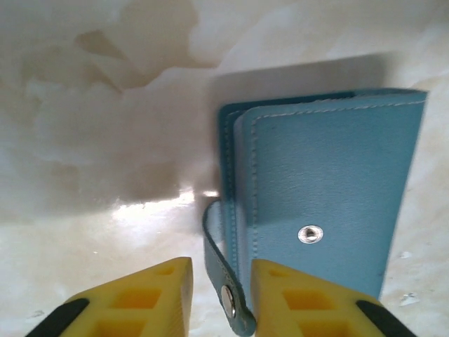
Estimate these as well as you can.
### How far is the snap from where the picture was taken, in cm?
about 11.0 centimeters

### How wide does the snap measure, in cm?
about 1.1 centimeters

